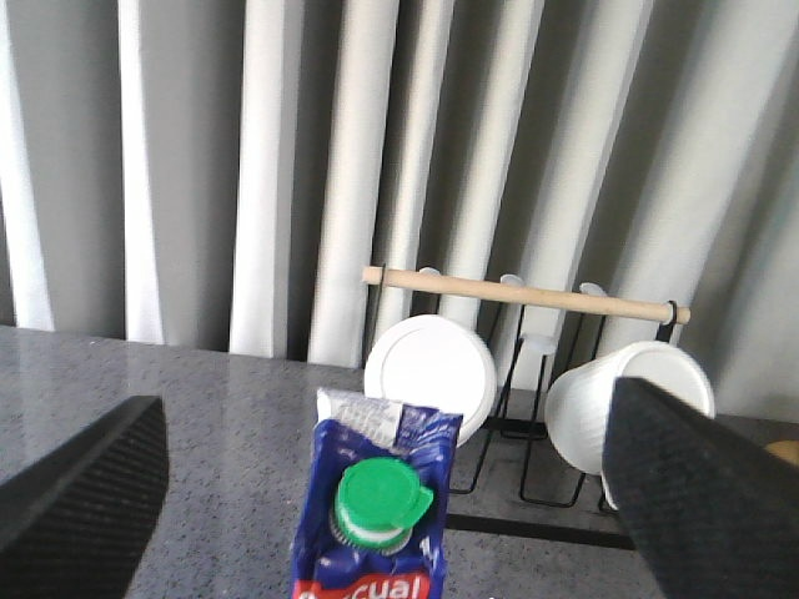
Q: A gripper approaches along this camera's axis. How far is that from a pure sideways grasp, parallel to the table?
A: 26°.
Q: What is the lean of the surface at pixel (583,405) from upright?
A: 3°.
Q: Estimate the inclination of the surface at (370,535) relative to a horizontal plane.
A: 88°.
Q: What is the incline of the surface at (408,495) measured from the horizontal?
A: 12°.
